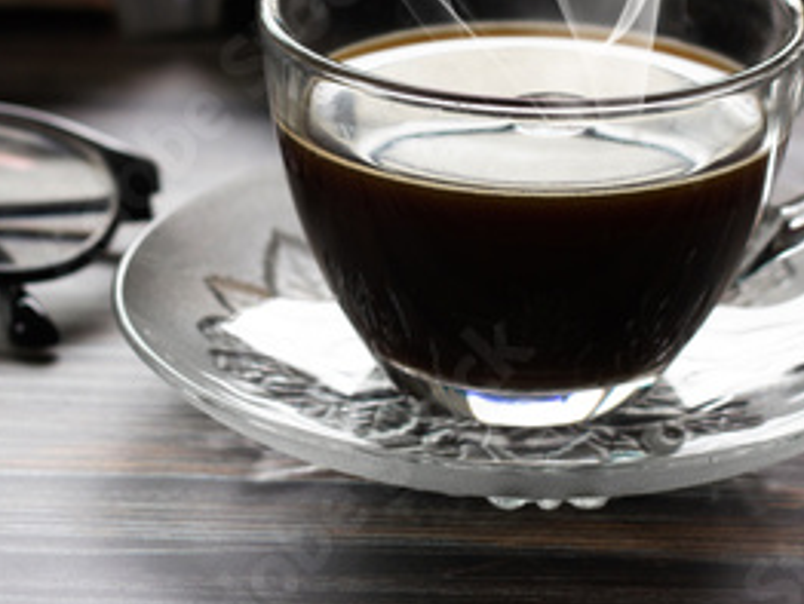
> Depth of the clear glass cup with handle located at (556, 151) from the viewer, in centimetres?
Roughly 47.7 centimetres.
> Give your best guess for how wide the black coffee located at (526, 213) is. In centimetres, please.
Somewhere near 7.3 centimetres.
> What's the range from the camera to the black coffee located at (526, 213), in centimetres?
I'd say 47.0 centimetres.
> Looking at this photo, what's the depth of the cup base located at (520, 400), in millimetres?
494 millimetres.
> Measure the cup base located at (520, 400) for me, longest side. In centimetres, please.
It measures roughly 4.3 centimetres.
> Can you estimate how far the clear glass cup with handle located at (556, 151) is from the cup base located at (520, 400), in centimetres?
About 4.5 centimetres apart.
